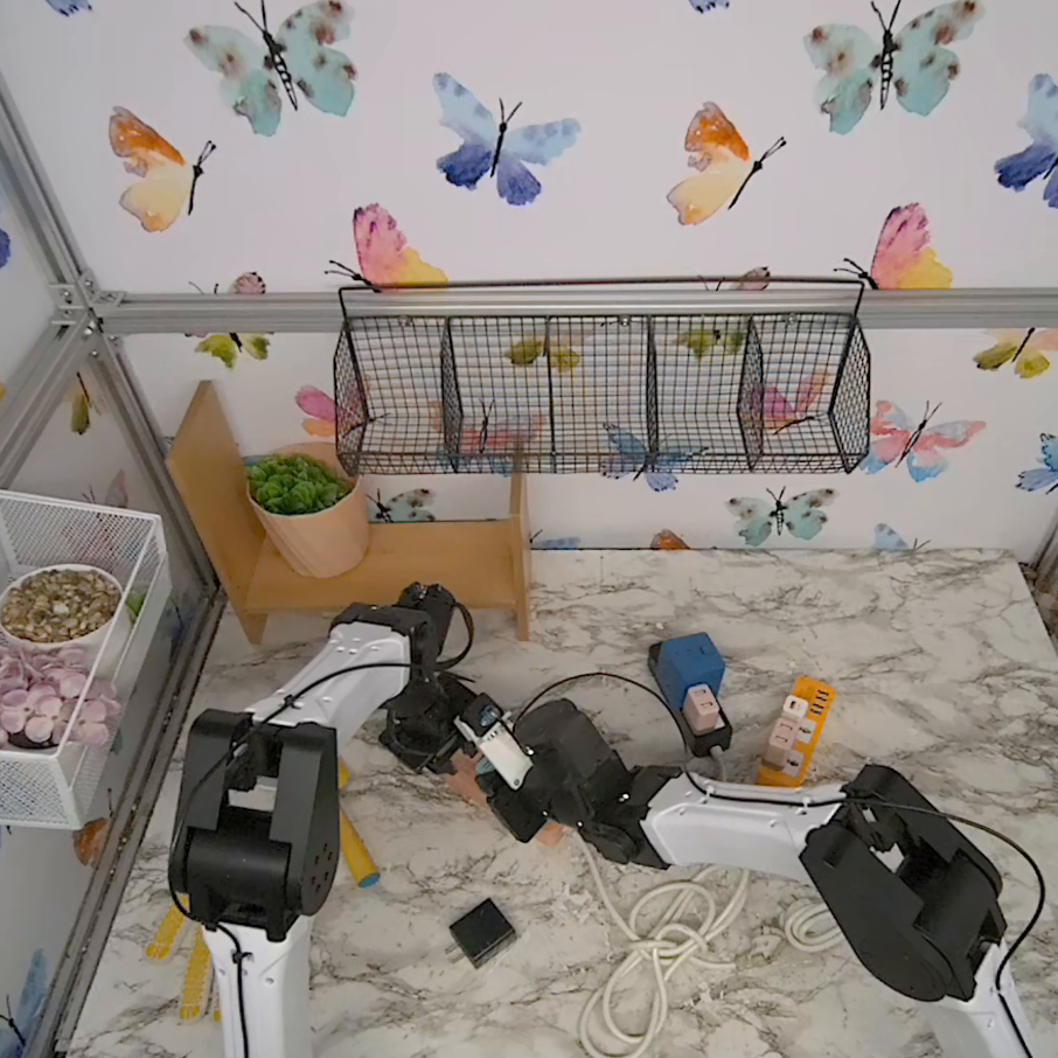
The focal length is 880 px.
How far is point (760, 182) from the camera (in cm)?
87.9
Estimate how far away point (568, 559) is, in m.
1.260
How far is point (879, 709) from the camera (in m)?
1.086
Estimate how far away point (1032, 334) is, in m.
1.008
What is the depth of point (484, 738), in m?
0.840
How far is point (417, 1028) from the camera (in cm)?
84.8
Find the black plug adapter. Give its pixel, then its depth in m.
(480, 931), 0.884 m
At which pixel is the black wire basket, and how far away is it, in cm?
(775, 375), 100.1 cm
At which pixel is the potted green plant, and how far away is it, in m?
(308, 501), 1.031 m
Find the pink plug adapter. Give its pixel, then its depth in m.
(702, 712), 0.990 m
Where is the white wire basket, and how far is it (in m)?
(28, 690), 0.632 m
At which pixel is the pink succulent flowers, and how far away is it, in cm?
(15, 695), 63.1 cm
